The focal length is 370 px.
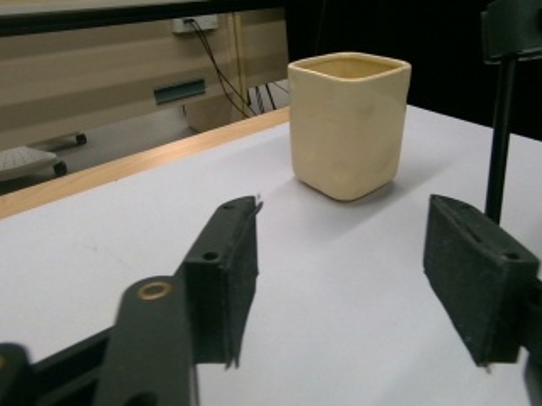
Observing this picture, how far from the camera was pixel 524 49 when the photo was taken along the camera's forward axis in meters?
0.146

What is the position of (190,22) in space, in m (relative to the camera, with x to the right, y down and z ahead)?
(-0.285, -0.644, 1.330)

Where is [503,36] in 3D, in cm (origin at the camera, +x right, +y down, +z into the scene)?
(10.1, -7.3, 15.0)

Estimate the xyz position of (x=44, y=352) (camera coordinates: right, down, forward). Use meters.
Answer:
(-0.126, 0.084, 0.216)

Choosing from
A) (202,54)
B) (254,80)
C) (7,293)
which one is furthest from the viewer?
(254,80)

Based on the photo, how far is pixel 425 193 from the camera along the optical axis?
32.5 cm

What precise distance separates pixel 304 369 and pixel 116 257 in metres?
0.165

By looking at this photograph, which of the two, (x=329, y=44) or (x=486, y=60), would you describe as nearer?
(x=486, y=60)

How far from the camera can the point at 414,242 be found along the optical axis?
0.885 feet

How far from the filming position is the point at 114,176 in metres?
0.422

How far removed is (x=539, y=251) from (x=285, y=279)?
186 mm

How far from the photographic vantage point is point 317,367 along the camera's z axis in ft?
0.631

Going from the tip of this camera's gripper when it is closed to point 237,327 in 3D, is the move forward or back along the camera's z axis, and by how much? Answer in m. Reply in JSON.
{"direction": "back", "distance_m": 0.029}

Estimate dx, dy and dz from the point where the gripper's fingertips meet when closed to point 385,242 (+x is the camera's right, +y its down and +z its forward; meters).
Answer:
(0.067, 0.024, 0.161)

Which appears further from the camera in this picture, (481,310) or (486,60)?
(486,60)

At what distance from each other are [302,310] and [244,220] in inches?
5.89

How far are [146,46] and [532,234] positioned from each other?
1.353 metres

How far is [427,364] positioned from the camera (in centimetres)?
18.7

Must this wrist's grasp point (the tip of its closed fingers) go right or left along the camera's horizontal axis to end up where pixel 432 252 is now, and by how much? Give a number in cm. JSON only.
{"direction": "right", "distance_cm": 2.3}

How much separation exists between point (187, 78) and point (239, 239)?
1480 mm

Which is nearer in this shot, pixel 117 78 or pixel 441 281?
pixel 441 281

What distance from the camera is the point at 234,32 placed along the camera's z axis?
4.737ft

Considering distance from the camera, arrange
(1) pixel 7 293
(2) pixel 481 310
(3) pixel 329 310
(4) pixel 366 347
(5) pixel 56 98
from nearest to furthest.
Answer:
(2) pixel 481 310, (4) pixel 366 347, (3) pixel 329 310, (1) pixel 7 293, (5) pixel 56 98

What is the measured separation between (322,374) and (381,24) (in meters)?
1.077

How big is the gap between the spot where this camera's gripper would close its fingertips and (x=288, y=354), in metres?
0.119

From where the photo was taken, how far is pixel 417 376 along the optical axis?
0.182 metres

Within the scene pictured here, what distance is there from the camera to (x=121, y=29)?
49.22 inches
